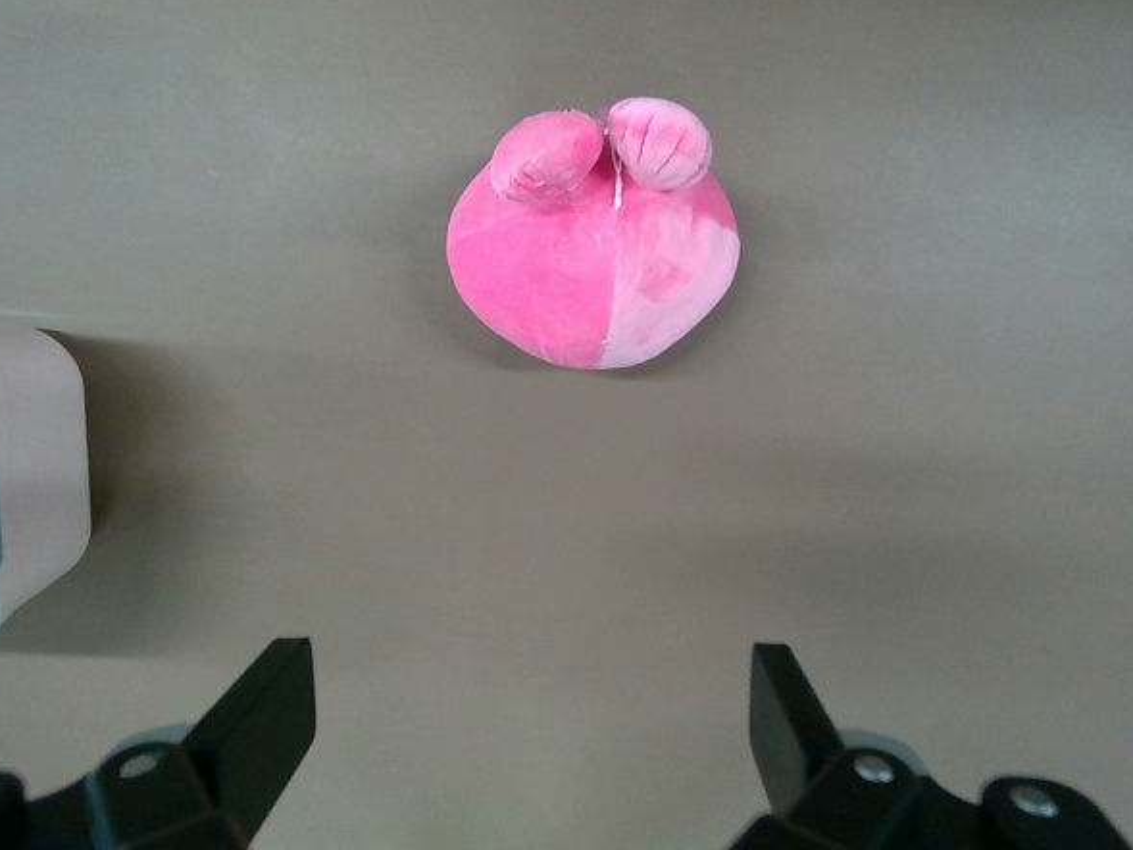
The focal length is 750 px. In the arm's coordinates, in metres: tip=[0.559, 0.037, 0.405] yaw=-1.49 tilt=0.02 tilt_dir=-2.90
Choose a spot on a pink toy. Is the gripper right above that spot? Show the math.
Pink toy: at (595, 235)
Going straight down, the gripper lands at: (568, 398)
Gap right in the picture ~ 0.019 m
Gap up in the picture ~ 0.110 m
Picture right, in the arm's axes = (cos(yaw), sin(yaw)) = (cos(-1.49), sin(-1.49)) = (0.081, -0.997)
Picture up, in the arm's axes = (-sin(yaw), cos(yaw)) = (0.997, 0.081)
Move = gap right * picture right + gap up * picture up = 0.019 * (0.081, -0.997) + 0.110 * (0.997, 0.081) = (0.111, -0.010) m
Goal = tip + move = (0.559, 0.037) + (0.111, -0.010) = (0.670, 0.027) m
Distance to move = sqrt(0.111**2 + (-0.010)**2) = 0.111 m
Lined up (within 0.02 m)? 0.111 >= 0.02, so no
